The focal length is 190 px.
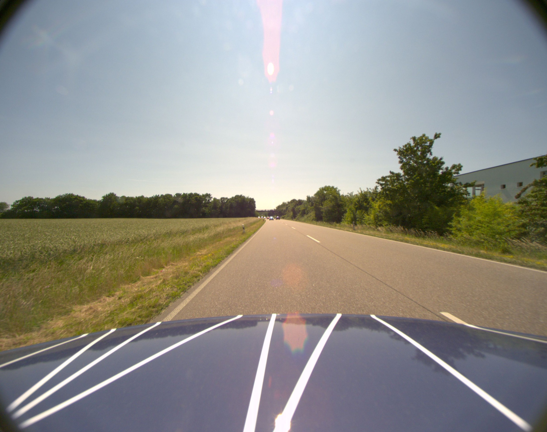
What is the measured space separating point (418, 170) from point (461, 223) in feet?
16.8

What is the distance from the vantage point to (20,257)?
6.10m

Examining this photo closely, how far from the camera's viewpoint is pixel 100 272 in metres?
6.10

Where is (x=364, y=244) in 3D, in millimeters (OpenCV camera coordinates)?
(4791, 1423, 10268)

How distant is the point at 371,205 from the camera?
25422 millimetres

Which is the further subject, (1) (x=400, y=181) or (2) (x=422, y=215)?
(1) (x=400, y=181)

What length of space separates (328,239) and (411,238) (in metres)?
5.50

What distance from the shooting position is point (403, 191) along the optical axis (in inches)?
587

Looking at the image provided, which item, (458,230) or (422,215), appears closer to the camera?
(458,230)

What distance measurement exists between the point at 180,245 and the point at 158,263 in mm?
3734

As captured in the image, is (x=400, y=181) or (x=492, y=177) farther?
(x=492, y=177)

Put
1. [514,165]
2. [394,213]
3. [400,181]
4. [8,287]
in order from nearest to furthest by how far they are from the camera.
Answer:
[8,287]
[400,181]
[394,213]
[514,165]

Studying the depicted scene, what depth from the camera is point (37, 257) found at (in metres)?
6.54

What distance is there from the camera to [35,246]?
27.2ft

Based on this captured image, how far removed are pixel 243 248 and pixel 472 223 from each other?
12125 millimetres

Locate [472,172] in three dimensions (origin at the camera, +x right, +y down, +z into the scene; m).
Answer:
(26.65, -6.10, 25.84)

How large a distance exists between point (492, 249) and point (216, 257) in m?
12.3

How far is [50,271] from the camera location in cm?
638

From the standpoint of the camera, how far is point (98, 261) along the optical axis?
7.87 metres

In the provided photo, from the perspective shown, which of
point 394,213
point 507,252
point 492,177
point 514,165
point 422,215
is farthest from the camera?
point 492,177

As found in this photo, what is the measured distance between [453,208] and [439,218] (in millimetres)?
4897

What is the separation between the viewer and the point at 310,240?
1227 centimetres

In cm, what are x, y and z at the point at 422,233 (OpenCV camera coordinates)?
(1098, 115, 1427)
